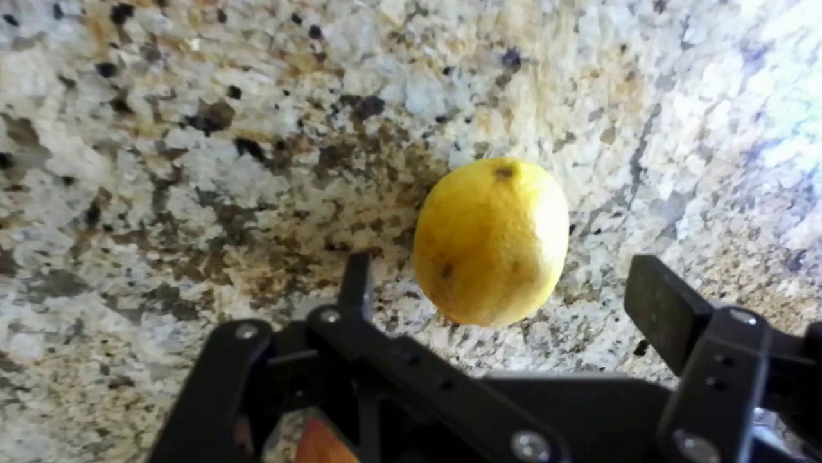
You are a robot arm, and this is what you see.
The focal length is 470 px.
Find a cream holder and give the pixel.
The camera can't see the cream holder from here.

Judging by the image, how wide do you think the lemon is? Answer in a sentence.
My estimate is 57 mm.

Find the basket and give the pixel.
I don't see any basket in this image.

